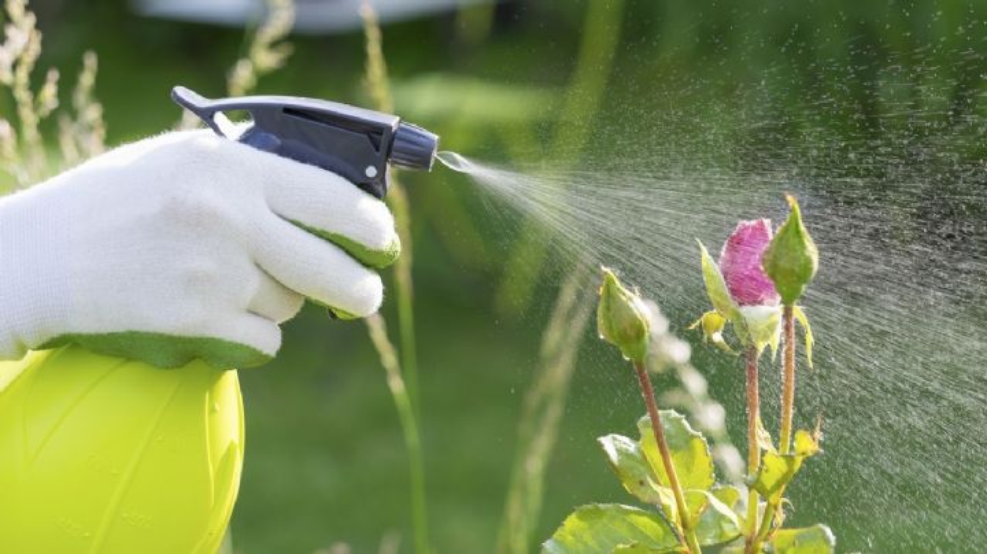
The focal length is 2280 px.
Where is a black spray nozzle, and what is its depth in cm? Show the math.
Pixel: (320, 133)
Opposite edges: (172, 98), (432, 158)
Span in pixels = √((432 − 172)² + (158 − 98)²) = 267 px
Actual span ≈ 11.5 cm
Depth = focal length × actual span / span in pixels = 2280 × 11.5 / 267 = 98.2 cm
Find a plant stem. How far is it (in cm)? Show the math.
Pixel: (753, 439)
Opposite edges: (747, 549), (753, 346)
Span in pixels = √((753 − 747)² + (549 − 346)²) = 203 px
Actual span ≈ 7.8 cm
Depth = focal length × actual span / span in pixels = 2280 × 7.8 / 203 = 87.6 cm
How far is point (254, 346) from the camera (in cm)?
98.0
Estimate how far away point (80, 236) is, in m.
0.97
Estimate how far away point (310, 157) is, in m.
0.98
